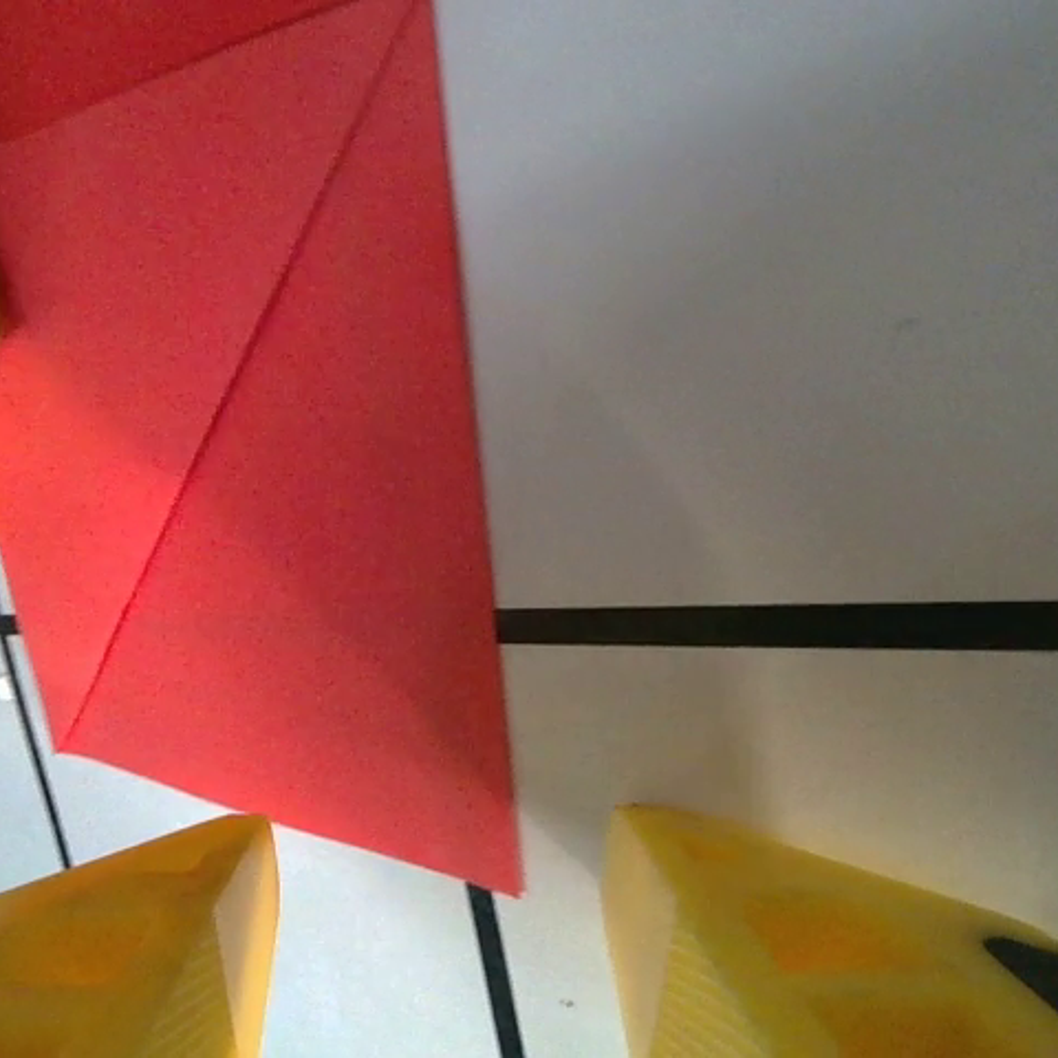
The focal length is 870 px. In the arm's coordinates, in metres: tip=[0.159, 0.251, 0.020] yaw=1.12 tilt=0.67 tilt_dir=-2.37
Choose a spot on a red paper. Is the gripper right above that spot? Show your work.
Red paper: pixel (223, 406)
Going straight down, the gripper lands at: (494, 813)
Gap right in the picture ≈ -0.039 m
Gap up in the picture ≈ 0.046 m
Picture right, in the arm's axes = (cos(yaw), sin(yaw)) = (cos(1.12), sin(1.12)) = (0.436, 0.900)
Picture up, in the arm's axes = (-sin(yaw), cos(yaw)) = (-0.900, 0.436)
Move = gap right × picture right + gap up × picture up = -0.039 × (0.436, 0.900) + 0.046 × (-0.900, 0.436) = (-0.058, -0.015) m
Goal = tip + move = (0.159, 0.251) + (-0.058, -0.015) = (0.101, 0.236) m
Distance to move = √((-0.058)² + (-0.015)²) = 0.060 m
Lined up (within 0.02 m)? 0.060 ≥ 0.02, so no
